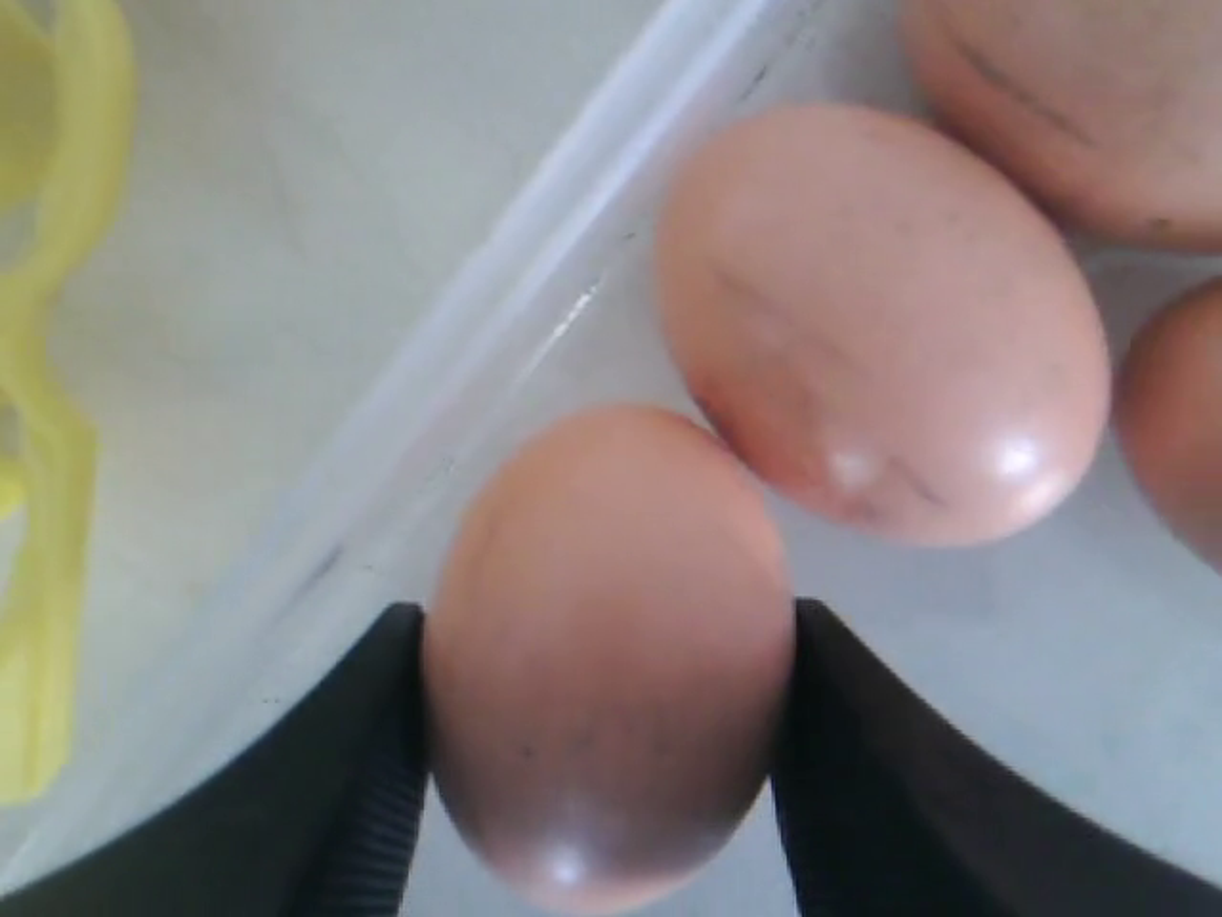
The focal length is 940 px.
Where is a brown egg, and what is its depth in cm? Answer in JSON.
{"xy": [608, 635], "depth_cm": 9.7}
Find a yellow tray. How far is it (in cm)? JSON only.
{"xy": [69, 71], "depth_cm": 12.9}
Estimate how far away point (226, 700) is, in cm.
15.1
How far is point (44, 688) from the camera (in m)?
0.13
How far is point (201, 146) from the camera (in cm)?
13.8
